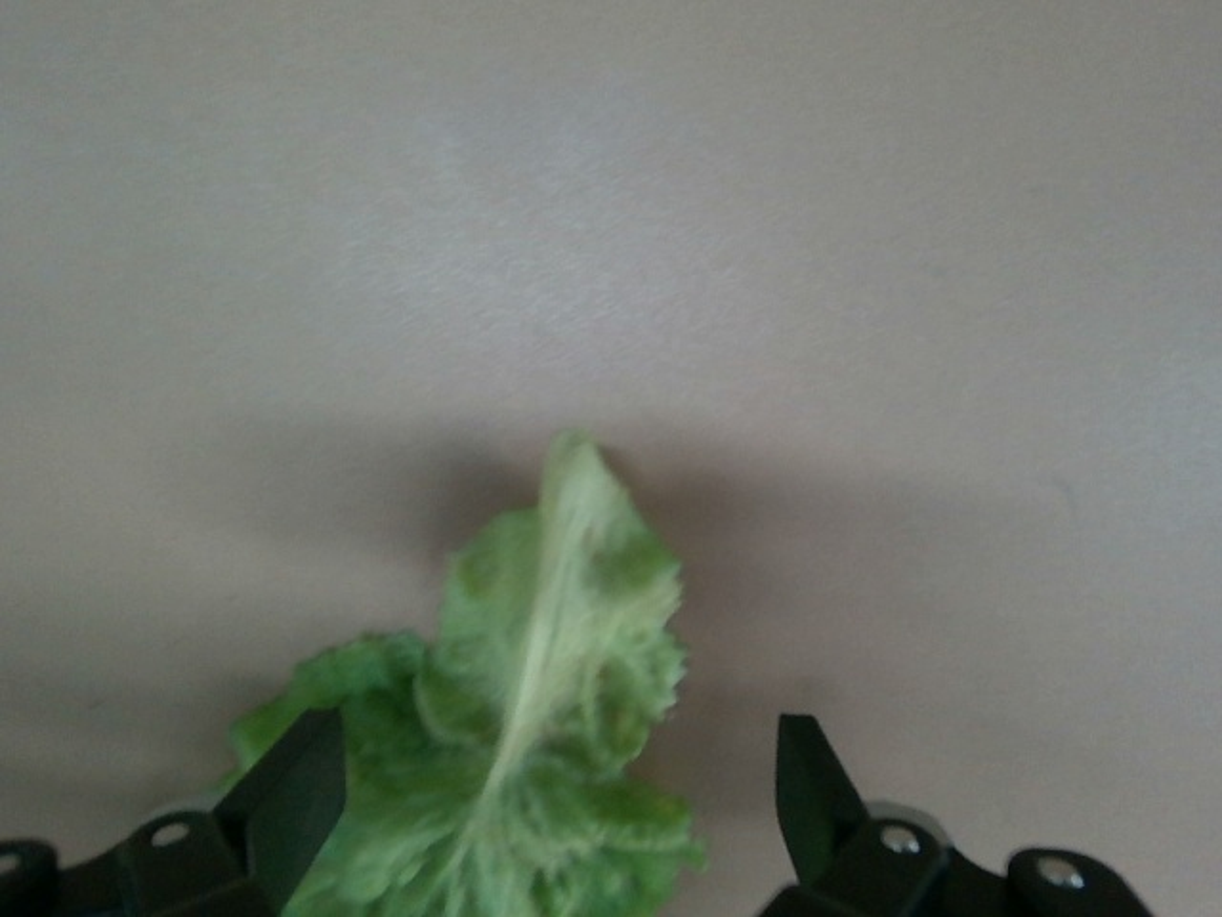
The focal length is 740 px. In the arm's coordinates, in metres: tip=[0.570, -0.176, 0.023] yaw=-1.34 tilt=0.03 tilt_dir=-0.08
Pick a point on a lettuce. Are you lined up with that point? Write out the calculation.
Lettuce: pixel (493, 736)
Going straight down, the gripper lands at: (568, 721)
Gap right in the picture ≈ -0.017 m
Gap up in the picture ≈ -0.003 m
Picture right, in the arm's axes = (cos(yaw), sin(yaw)) = (cos(-1.34), sin(-1.34)) = (0.229, -0.973)
Picture up, in the arm's axes = (-sin(yaw), cos(yaw)) = (0.973, 0.229)
Move = gap right × picture right + gap up × picture up = -0.017 × (0.229, -0.973) + (-0.003) × (0.973, 0.229) = (-0.007, 0.016) m
Goal = tip + move = (0.570, -0.176) + (-0.007, 0.016) = (0.563, -0.160) m
Length of the move = √((-0.007)² + 0.016²) = 0.017 m
Lined up (within 0.02 m)? 0.017 < 0.02, so yes
